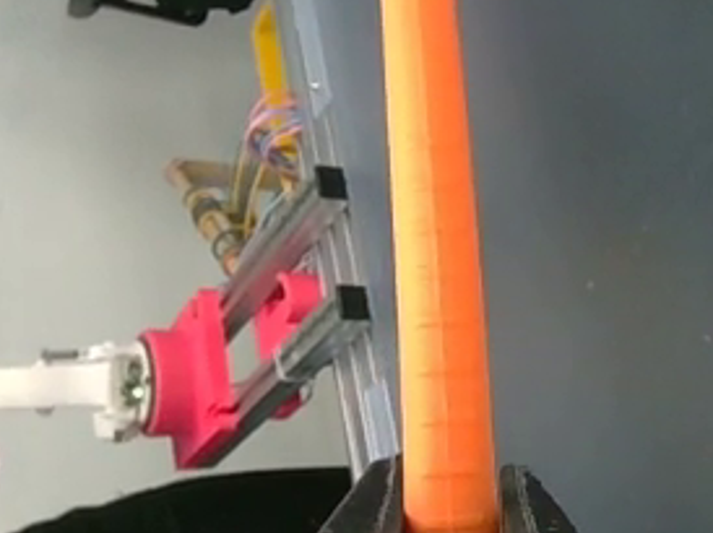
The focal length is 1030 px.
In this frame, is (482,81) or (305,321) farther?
(305,321)

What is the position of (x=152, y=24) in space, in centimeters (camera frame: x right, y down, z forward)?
(-45.5, -54.4, 243.4)

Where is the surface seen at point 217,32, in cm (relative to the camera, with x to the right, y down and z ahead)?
(-31.6, -54.0, 248.0)

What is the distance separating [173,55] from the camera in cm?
244.1

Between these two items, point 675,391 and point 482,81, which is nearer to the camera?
point 675,391

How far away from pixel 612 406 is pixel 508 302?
4.54 inches

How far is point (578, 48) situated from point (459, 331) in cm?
50.1

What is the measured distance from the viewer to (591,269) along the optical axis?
22.36 inches

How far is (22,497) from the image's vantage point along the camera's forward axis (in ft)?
6.912

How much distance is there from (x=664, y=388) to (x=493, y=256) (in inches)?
6.90

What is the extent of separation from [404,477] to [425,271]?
0.025 m

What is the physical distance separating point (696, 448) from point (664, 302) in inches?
3.02

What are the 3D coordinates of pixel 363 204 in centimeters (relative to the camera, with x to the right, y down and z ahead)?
(0.7, -4.9, 82.7)

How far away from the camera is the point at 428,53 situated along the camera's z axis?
0.139 metres

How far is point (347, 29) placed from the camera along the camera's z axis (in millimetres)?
863

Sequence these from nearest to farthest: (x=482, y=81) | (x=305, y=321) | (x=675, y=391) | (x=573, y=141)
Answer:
(x=675, y=391), (x=573, y=141), (x=482, y=81), (x=305, y=321)

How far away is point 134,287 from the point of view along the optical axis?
231.9 cm

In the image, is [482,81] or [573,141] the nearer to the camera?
[573,141]

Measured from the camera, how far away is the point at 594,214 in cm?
57.0

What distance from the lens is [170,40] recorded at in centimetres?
244.4

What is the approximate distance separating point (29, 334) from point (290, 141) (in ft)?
4.730

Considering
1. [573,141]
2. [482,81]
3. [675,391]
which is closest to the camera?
[675,391]

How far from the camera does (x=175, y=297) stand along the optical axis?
7.686 feet
